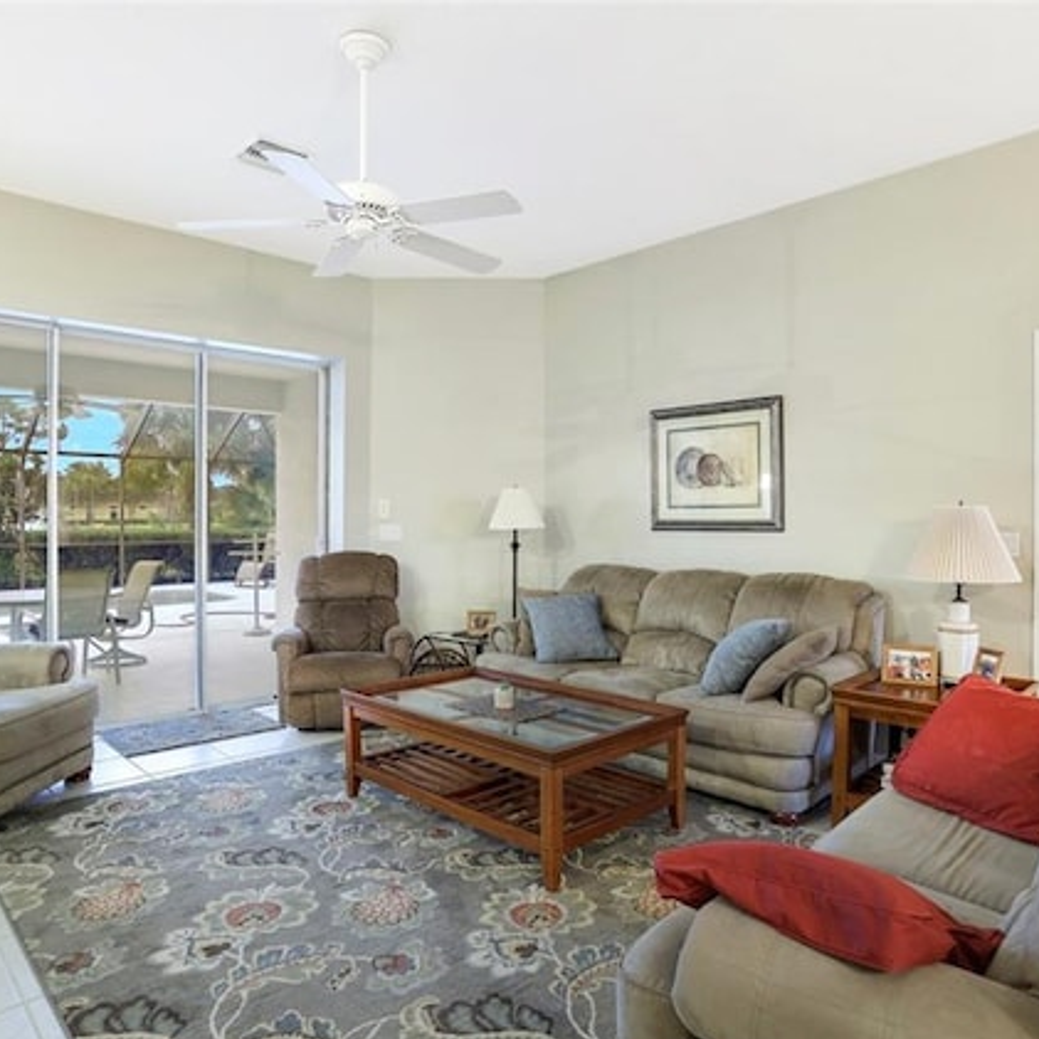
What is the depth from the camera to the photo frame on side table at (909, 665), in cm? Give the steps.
Opposite edges: (881, 667), (938, 667)
Actual size parallel to the image plane ≈ 24.8 cm
Apparent size = 938 − 881 = 57 px
Focal length ≈ 760 px
Depth = focal length × actual size / apparent size = 760 × 24.8 / 57 = 330.7 cm
